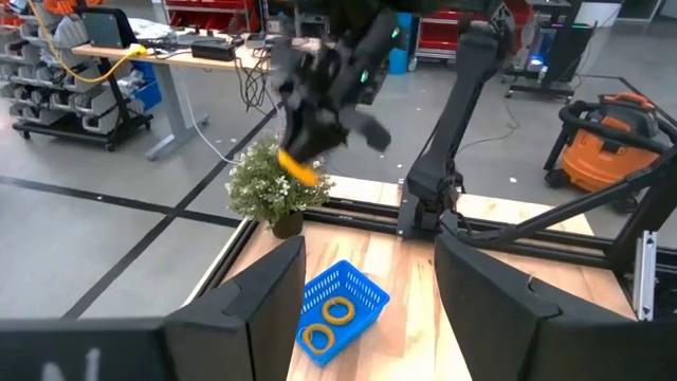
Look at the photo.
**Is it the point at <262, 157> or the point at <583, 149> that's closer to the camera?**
The closer one is the point at <262, 157>.

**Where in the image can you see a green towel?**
I don't see any green towel in this image.

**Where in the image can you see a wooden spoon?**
I can't find the wooden spoon in this picture.

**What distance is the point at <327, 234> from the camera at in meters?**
About 0.74 meters.

